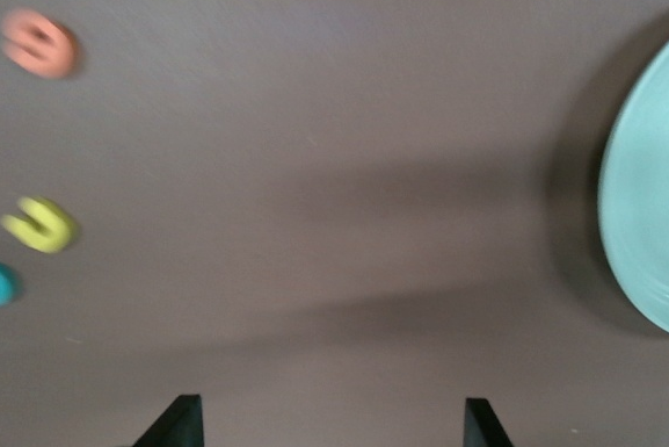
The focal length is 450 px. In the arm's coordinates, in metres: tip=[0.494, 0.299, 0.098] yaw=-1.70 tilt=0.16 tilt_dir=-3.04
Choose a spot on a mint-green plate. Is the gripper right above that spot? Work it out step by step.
Mint-green plate: at (667, 190)
Spot straight below the gripper: (340, 297)
Gap right in the picture ≈ 0.184 m
Gap up in the picture ≈ 0.061 m
Picture right, in the arm's axes = (cos(yaw), sin(yaw)) = (cos(-1.70), sin(-1.70)) = (-0.129, -0.992)
Picture up, in the arm's axes = (-sin(yaw), cos(yaw)) = (0.992, -0.129)
Move = gap right · picture right + gap up · picture up = 0.184 · (-0.129, -0.992) + 0.061 · (0.992, -0.129) = (0.037, -0.190) m
Target = tip + move = (0.494, 0.299) + (0.037, -0.190) = (0.531, 0.109) m
Distance to move = √(0.037² + (-0.190)²) = 0.194 m
Lined up (within 0.02 m)? 0.194 ≥ 0.02, so no
